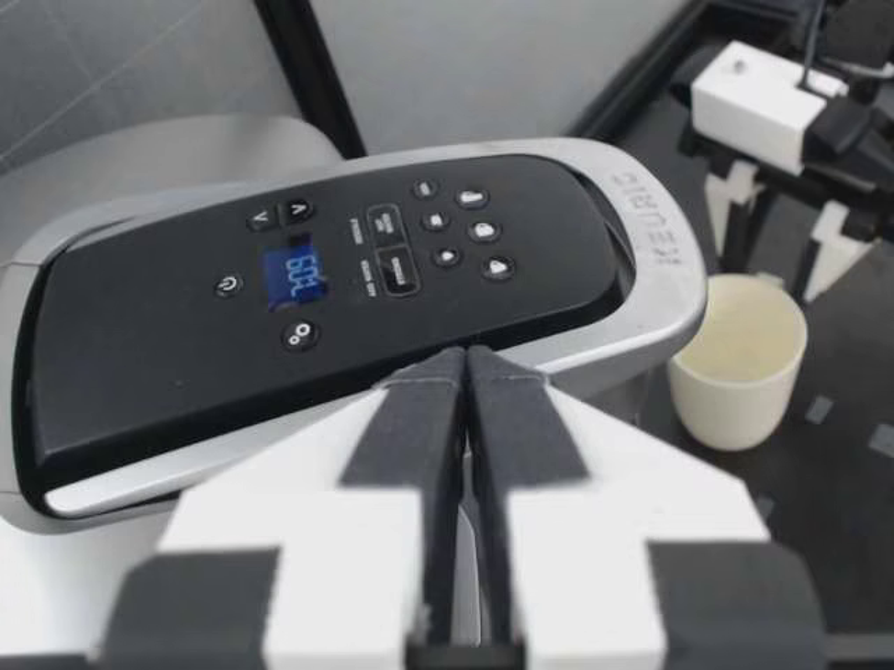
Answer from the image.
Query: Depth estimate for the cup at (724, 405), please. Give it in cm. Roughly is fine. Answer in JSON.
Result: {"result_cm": 47}
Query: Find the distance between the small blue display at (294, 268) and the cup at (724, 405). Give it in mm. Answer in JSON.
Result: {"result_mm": 282}
